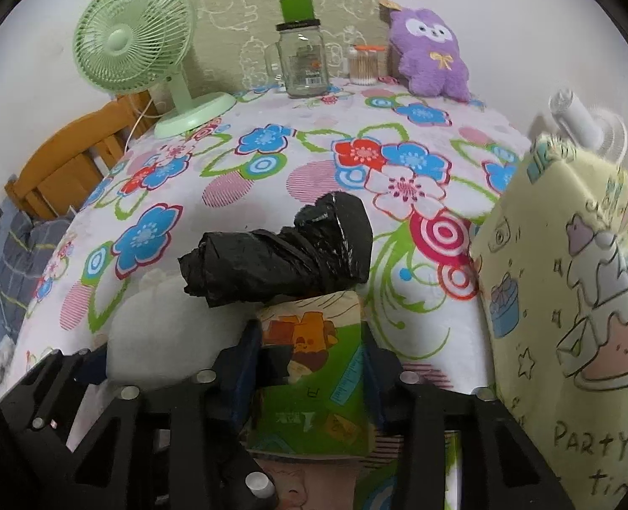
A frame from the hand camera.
pixel (292, 318) range from camera = 112 mm
estimated 3D distance, pixel (292, 318) to pixel (122, 164) = 447 mm
relative depth pixel (182, 108) wrt pixel (372, 456) = 292 mm
pixel (122, 164) z distance from camera = 347 mm
measured depth of pixel (421, 53) = 311 mm
camera depth of pixel (519, 181) = 85 mm
lens-to-pixel (418, 318) distance = 135 mm
